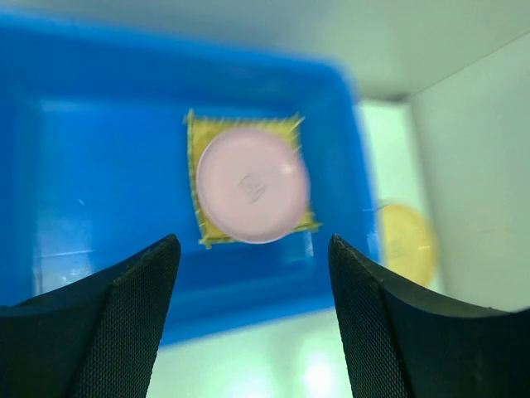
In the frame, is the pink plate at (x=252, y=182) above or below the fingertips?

above

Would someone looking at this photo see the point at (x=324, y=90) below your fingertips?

no

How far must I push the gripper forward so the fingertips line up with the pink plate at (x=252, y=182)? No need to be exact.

approx. 308 millimeters

